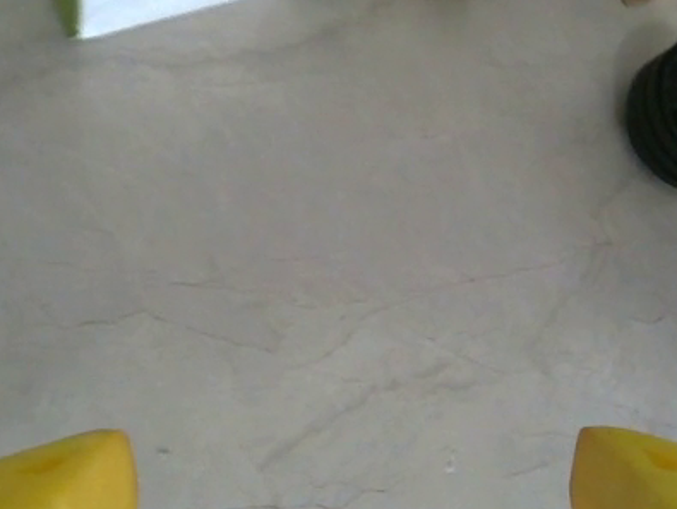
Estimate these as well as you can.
How much extra depth does the spot at (590, 302) have over the spot at (336, 341)? I need it in cm.
Around 5.5 cm deeper.
From where this photo was taken, how far away is the spot at (11, 9)? I need it in cm.
Maybe 29.8 cm.
does the camera sit more than 70 cm from the spot at (376, 415)
no
Estimate the distance that separates the spot at (336, 341) and the spot at (360, 216). I need it in cm.
Approximately 6.4 cm.
What's the distance from my viewpoint to the spot at (360, 216)? I need it in cm.
About 34.0 cm.
